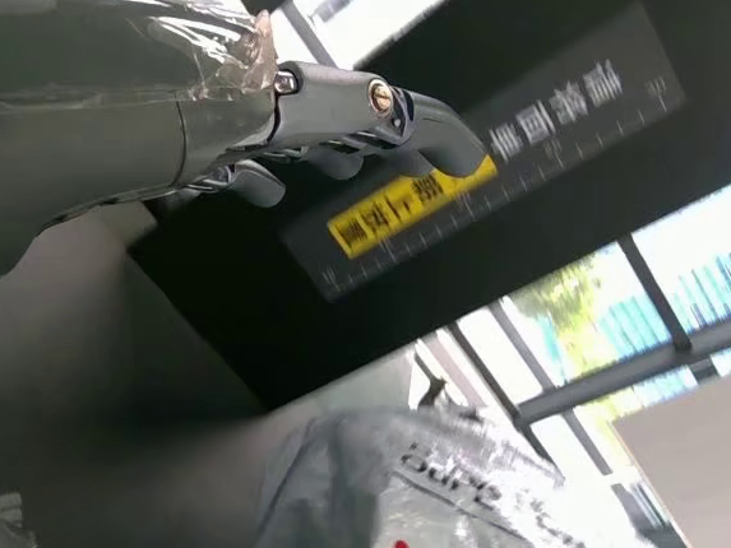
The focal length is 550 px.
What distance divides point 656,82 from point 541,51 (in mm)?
45

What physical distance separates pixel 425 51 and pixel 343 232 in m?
0.090

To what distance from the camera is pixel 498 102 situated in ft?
0.760

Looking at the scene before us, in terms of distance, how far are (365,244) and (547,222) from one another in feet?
0.278

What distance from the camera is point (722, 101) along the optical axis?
216 mm

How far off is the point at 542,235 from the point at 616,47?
3.14 inches

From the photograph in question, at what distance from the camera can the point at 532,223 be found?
0.251 metres

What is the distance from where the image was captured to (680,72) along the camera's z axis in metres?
0.214

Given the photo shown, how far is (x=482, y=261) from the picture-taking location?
0.864 ft

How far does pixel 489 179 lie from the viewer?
246 millimetres

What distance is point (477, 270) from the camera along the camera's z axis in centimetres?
26.6

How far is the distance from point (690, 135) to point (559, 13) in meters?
0.071

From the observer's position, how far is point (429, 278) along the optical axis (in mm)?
273

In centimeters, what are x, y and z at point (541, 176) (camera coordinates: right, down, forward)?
(7.5, -4.2, 24.1)

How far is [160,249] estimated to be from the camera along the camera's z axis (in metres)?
0.297

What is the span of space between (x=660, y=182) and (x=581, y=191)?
3.1cm

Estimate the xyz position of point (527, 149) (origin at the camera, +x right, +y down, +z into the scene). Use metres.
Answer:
(0.068, -0.053, 0.237)

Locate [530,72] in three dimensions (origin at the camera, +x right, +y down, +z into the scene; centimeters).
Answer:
(6.5, -8.1, 22.4)
